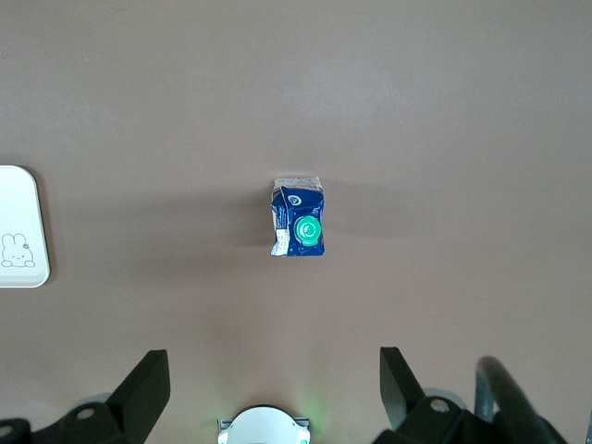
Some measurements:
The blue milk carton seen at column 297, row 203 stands 8.0 inches high.
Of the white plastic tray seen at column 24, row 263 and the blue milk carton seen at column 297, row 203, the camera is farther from the white plastic tray.
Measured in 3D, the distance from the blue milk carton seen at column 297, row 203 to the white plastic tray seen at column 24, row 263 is 21.5 inches.
